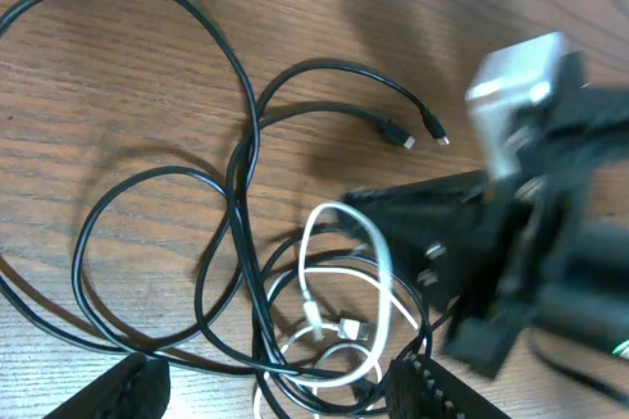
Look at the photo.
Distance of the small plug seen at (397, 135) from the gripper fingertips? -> 24.3 cm
